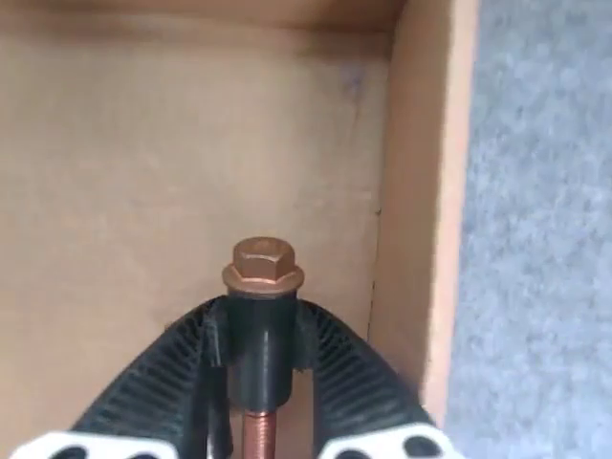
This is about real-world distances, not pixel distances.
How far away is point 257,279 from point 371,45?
10.7 centimetres

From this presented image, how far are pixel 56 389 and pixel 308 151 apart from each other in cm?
13.8

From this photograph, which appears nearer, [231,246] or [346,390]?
[346,390]

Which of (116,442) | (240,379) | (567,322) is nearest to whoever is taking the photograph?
(116,442)

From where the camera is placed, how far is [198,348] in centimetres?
10.3

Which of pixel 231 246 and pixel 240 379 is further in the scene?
pixel 231 246

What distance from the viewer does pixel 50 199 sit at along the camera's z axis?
176 mm

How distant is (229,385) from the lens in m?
0.124

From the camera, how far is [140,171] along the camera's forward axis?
0.173 meters

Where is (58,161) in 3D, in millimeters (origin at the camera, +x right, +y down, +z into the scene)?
(-103, -28, 176)

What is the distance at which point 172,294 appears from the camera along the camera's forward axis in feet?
0.561

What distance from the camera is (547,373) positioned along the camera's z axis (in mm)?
158

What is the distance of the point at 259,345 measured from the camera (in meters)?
0.118

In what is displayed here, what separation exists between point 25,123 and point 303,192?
4.64 inches

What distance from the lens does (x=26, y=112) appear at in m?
0.177

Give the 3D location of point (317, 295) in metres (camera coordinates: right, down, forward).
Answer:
(0.002, 0.026, 0.166)

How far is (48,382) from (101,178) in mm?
85

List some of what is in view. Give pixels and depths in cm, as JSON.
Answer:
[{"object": "sleeve", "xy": [261, 355], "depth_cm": 11.8}, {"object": "bolt", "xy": [263, 268], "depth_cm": 11.4}]
